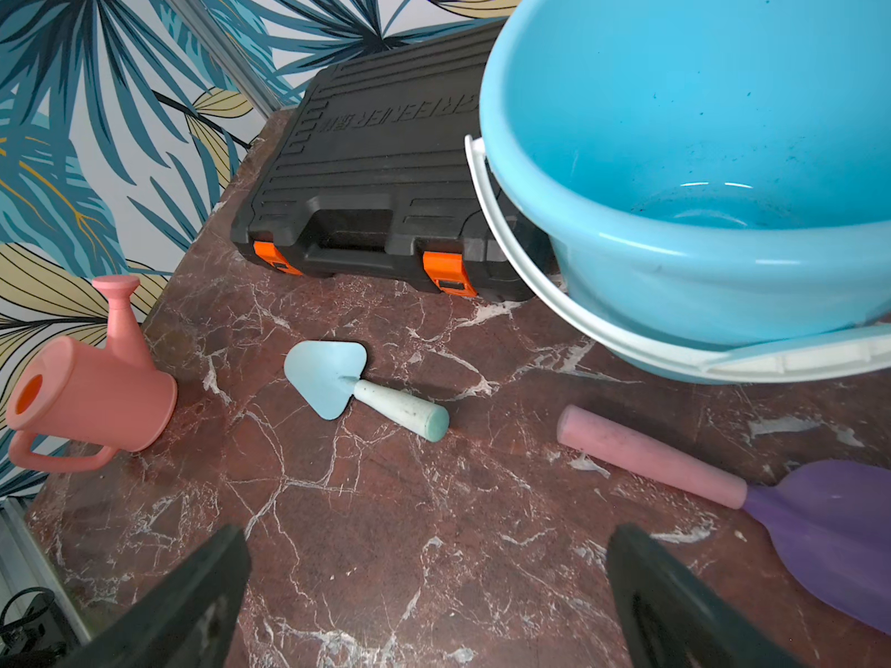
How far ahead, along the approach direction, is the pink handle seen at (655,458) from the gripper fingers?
Looks like 11.0 cm.

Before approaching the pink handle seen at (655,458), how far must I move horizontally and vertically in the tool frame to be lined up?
You'd move 13.8 cm to the right and 8.0 cm down.

